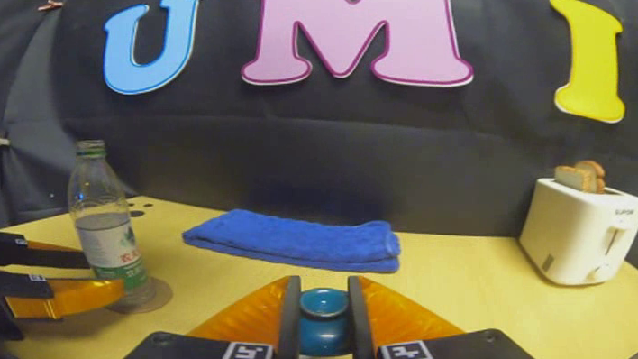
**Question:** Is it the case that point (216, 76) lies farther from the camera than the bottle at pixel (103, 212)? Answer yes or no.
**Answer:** yes

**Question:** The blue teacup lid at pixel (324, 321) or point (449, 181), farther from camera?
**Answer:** point (449, 181)

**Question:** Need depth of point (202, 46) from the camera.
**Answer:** 424 mm

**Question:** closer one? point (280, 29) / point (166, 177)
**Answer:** point (280, 29)

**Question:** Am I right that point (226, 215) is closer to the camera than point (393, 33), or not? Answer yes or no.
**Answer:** no

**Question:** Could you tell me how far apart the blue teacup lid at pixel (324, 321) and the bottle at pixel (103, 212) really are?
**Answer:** 215 mm

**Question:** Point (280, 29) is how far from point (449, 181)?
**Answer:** 407 mm

